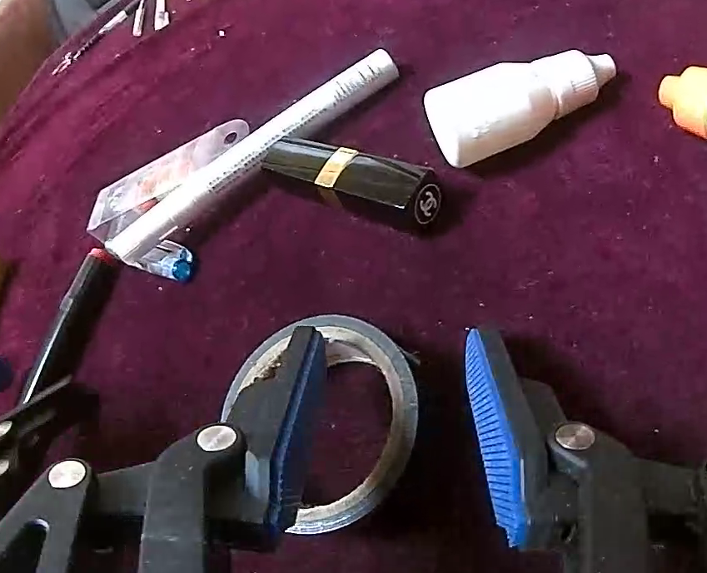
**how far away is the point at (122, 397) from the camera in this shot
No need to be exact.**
Roughly 7 in from the viewpoint.

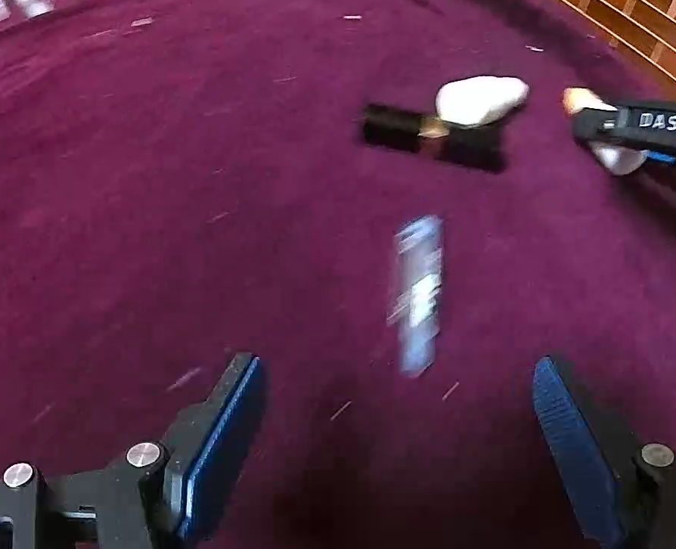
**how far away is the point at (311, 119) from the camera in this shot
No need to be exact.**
Roughly 9 in from the viewpoint.

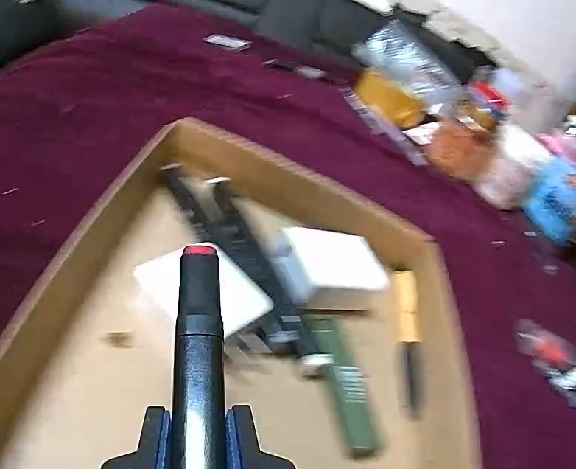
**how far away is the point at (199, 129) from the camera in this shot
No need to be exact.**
Roughly 11 in from the viewpoint.

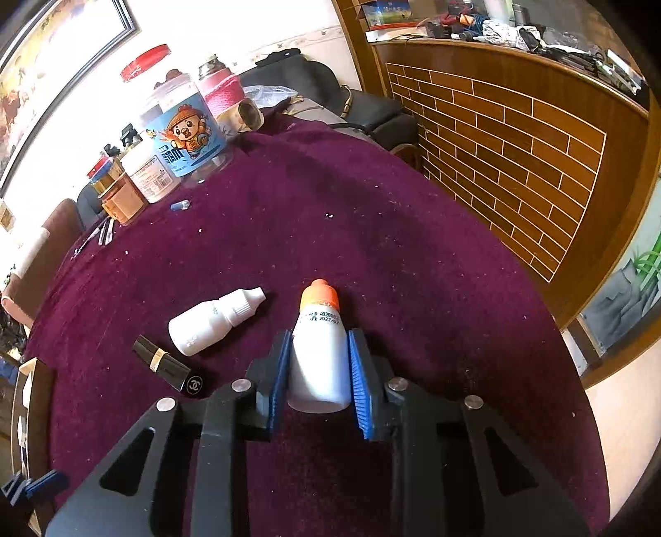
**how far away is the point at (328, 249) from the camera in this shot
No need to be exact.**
Roughly 7 in from the viewpoint.

